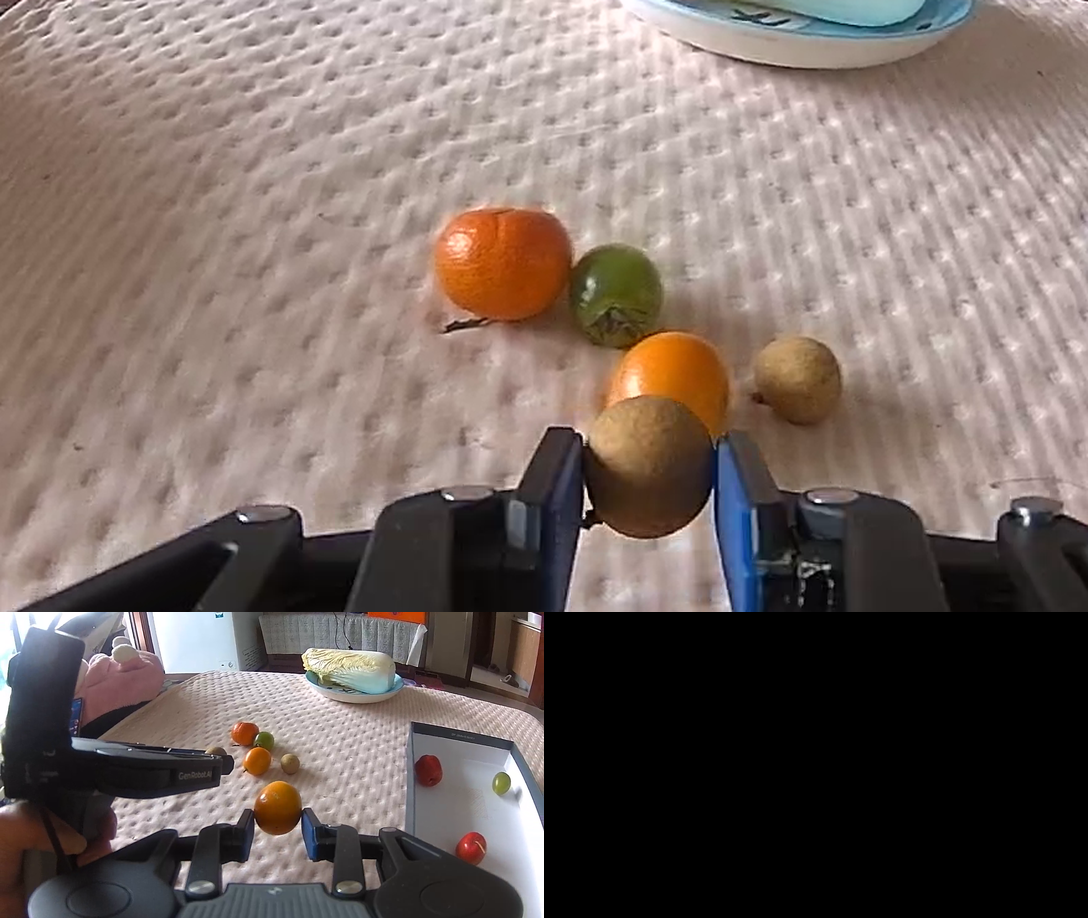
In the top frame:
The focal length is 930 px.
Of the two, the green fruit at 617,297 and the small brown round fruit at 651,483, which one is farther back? the green fruit
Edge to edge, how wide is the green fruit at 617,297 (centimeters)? about 2.7 centimeters
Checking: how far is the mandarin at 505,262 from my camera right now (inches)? about 10.0 inches
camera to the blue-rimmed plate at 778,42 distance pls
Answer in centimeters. about 39.5 centimeters
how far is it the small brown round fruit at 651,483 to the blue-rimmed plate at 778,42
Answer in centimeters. about 29.6 centimeters
